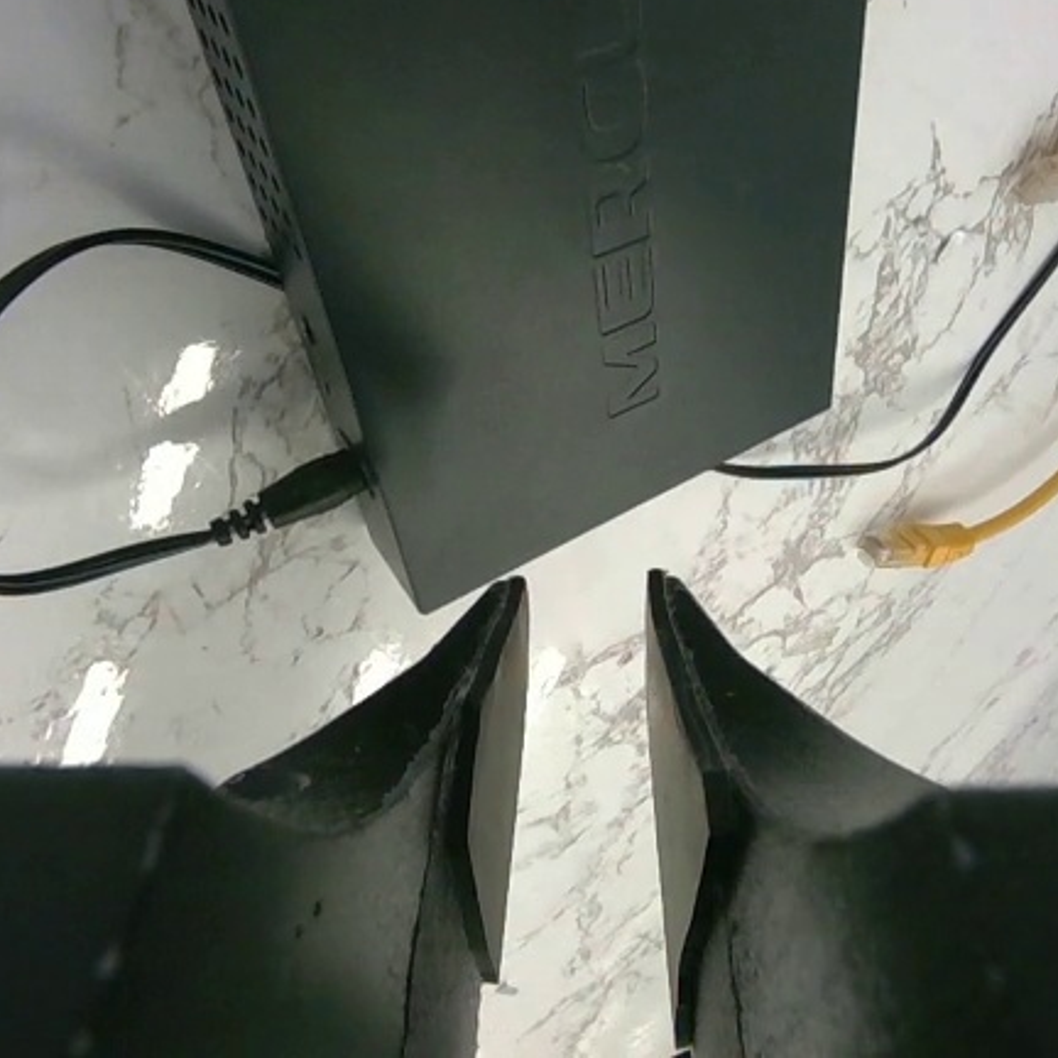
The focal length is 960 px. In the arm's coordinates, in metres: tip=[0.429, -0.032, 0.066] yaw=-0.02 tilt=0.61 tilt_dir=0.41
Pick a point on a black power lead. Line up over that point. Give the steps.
Black power lead: pixel (314, 488)
Going straight down, the gripper lands at: (494, 498)
Gap right in the picture ≈ -0.027 m
Gap up in the picture ≈ 0.007 m
Picture right, in the arm's axes = (cos(yaw), sin(yaw)) = (cos(-0.02), sin(-0.02)) = (1.000, -0.020)
Picture up, in the arm's axes = (-sin(yaw), cos(yaw)) = (0.020, 1.000)
Move = gap right × picture right + gap up × picture up = -0.027 × (1.000, -0.020) + 0.007 × (0.020, 1.000) = (-0.027, 0.008) m
Target = tip + move = (0.429, -0.032) + (-0.027, 0.008) = (0.402, -0.024) m
Distance to move = √((-0.027)² + 0.008²) = 0.028 m
Lined up before the move (within 0.02 m)? 0.028 ≥ 0.02, so no
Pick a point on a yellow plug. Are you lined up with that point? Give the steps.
Yellow plug: pixel (917, 544)
Going straight down, the gripper lands at: (494, 498)
Gap right in the picture ≈ 0.156 m
Gap up in the picture ≈ -0.100 m
Picture right, in the arm's axes = (cos(yaw), sin(yaw)) = (cos(-0.02), sin(-0.02)) = (1.000, -0.020)
Picture up, in the arm's axes = (-sin(yaw), cos(yaw)) = (0.020, 1.000)
Move = gap right × picture right + gap up × picture up = 0.156 × (1.000, -0.020) + (-0.100) × (0.020, 1.000) = (0.154, -0.103) m
Target = tip + move = (0.429, -0.032) + (0.154, -0.103) = (0.583, -0.135) m
Distance to move = √(0.154² + (-0.103)²) = 0.185 m
Lined up (within 0.02 m)? 0.185 ≥ 0.02, so no
